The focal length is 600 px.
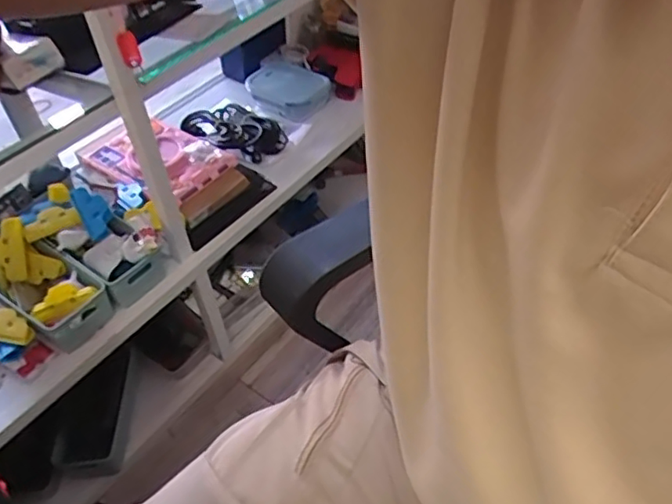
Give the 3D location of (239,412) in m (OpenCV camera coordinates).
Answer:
(-0.193, 0.319, 1.192)

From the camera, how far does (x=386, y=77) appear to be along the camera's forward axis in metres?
0.233

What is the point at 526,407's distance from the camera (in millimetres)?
266

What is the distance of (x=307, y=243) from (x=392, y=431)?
18.4 cm

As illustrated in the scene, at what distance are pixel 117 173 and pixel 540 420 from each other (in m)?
0.982

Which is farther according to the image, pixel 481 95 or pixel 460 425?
pixel 460 425

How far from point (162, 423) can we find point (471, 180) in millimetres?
1029

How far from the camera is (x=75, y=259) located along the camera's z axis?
944mm

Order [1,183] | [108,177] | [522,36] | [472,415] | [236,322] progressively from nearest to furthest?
1. [522,36]
2. [472,415]
3. [1,183]
4. [108,177]
5. [236,322]

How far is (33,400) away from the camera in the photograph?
84.4 centimetres

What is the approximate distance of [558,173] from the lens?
20.1 centimetres

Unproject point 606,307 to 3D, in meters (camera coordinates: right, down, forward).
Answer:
(0.098, 0.020, 0.216)

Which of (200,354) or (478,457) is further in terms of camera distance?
(200,354)

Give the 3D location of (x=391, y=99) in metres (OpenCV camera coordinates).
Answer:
(0.022, -0.061, 0.238)

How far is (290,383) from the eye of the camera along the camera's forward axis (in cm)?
120.2

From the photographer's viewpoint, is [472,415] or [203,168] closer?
[472,415]

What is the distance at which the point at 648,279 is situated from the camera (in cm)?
20.0

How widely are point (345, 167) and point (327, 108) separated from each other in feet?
1.015

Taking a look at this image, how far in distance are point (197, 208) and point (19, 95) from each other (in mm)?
326

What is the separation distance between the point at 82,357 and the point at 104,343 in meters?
0.036

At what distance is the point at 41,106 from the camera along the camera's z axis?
2.748ft

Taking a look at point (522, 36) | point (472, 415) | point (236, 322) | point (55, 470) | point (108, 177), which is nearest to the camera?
point (522, 36)

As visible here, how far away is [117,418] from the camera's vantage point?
1081 mm
